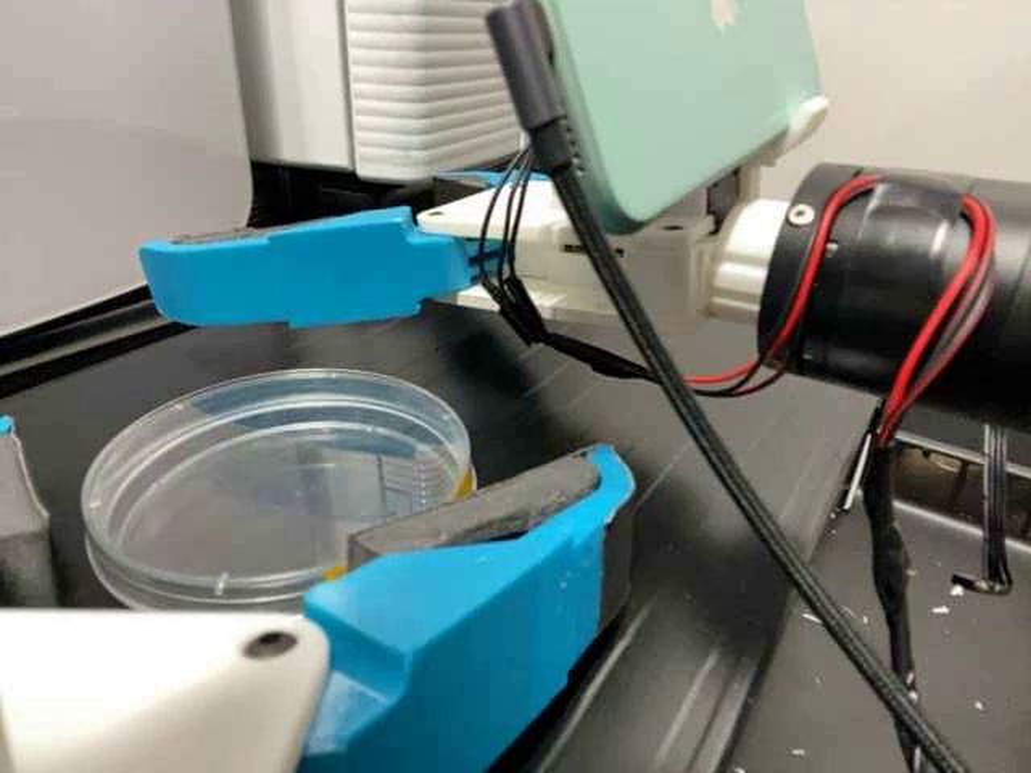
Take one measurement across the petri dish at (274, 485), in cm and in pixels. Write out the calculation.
Actual size ≈ 8.8 cm
Opposite edges: (83, 516), (472, 464)
Apparent size = √((472 - 83)² + (516 - 464)²) = 392 px
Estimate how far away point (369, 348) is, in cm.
28.7
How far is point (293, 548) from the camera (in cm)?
16.6
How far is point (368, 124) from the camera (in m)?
0.36
